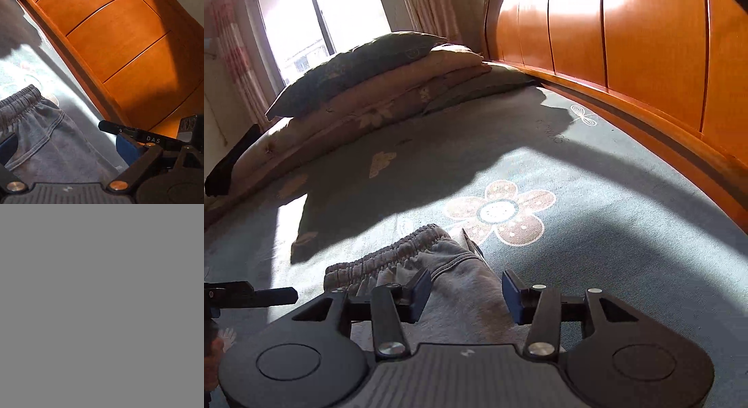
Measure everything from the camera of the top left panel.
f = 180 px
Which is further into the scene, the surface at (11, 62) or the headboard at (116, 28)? The headboard at (116, 28)
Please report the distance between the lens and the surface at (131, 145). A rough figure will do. 12 cm
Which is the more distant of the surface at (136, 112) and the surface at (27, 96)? The surface at (136, 112)
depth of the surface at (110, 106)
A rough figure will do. 68 cm
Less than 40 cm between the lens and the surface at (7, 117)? Yes
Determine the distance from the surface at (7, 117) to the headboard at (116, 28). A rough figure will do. 61 cm
